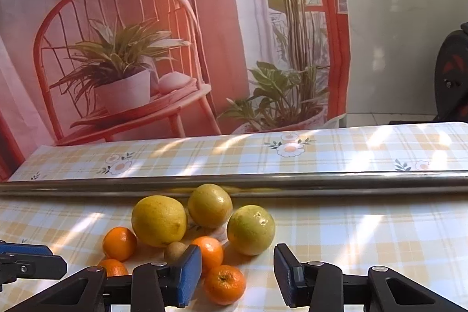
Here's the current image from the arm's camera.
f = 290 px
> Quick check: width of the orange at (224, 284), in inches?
Approx. 1.5 inches
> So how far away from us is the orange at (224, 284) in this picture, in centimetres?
Approx. 23.8 centimetres
